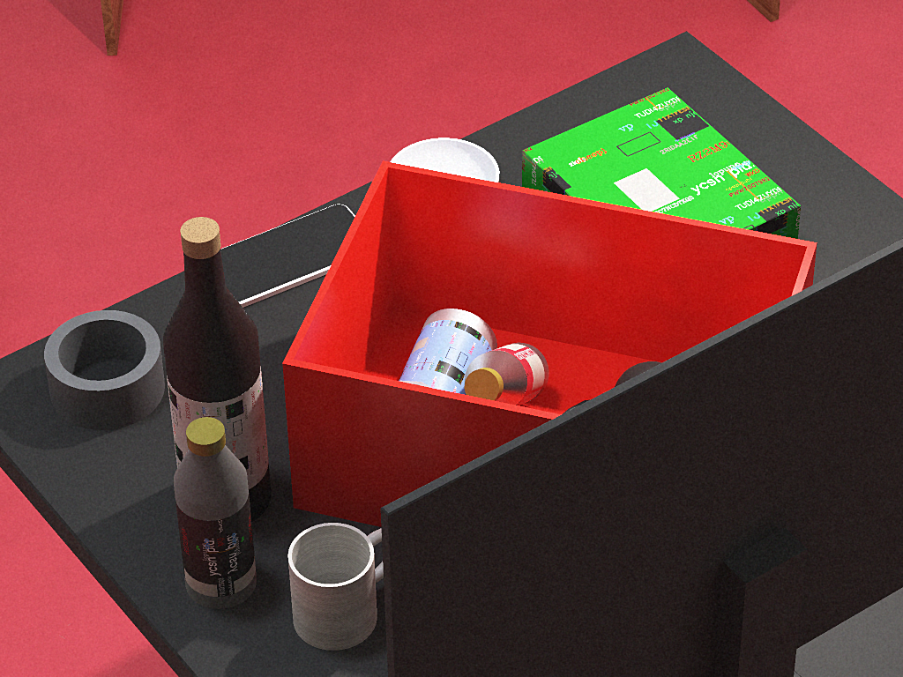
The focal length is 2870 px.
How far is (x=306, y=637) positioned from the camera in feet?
7.54

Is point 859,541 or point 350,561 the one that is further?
point 350,561

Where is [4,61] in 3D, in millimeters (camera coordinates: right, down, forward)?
(-638, -396, 4093)

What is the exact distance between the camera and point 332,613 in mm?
2264

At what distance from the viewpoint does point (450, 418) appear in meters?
2.28

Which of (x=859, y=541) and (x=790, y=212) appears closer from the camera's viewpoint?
(x=859, y=541)

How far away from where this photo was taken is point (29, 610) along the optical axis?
3348 mm

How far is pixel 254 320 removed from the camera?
257.4cm

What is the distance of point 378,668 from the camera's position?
7.486 ft

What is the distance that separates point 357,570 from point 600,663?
39.2cm

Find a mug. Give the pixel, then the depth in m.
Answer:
(334, 584), 2.244 m

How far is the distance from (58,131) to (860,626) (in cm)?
195.6

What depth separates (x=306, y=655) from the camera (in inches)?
90.26

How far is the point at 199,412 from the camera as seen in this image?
2.30 m

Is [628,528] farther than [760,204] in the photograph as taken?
No

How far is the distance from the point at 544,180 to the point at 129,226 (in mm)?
1308

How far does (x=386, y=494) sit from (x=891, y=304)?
1.901 feet

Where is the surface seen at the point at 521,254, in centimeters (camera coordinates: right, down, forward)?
(6.1, -7.3, 248.6)
